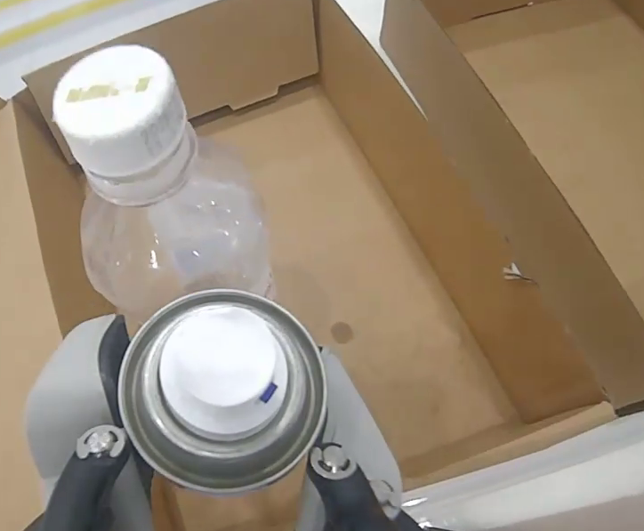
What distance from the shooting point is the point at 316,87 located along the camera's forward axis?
36.5 cm

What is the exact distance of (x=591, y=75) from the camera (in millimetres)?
382

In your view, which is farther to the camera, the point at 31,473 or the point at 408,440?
the point at 408,440

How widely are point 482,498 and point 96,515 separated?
0.216 metres

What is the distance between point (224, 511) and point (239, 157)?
0.245 m

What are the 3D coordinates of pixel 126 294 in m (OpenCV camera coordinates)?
(-0.060, 0.008, 0.125)

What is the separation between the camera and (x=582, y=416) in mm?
189

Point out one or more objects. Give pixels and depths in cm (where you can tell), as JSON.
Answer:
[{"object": "upright metal spray can", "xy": [224, 400], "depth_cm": 8.5}, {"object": "clear plastic bottle", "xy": [157, 195]}]

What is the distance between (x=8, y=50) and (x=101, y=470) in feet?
7.442

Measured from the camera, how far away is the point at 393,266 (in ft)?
0.957

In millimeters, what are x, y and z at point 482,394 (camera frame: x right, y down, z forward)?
(89, 72, 253)

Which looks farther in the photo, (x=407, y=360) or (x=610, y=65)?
(x=610, y=65)

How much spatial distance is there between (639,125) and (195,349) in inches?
15.05

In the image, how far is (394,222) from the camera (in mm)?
307

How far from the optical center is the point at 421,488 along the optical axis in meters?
0.167

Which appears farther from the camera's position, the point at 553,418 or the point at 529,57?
the point at 529,57

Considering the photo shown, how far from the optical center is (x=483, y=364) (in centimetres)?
26.1

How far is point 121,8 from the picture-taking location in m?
1.815
